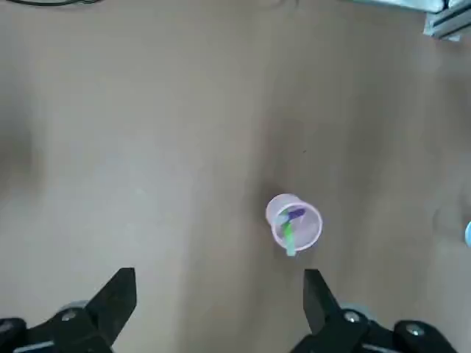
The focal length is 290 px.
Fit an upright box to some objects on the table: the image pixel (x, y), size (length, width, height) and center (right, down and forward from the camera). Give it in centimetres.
white plastic cup: [307, 229]; [9.9, 9.0, 9.3]; [10.9, 8.4, 56.1] cm

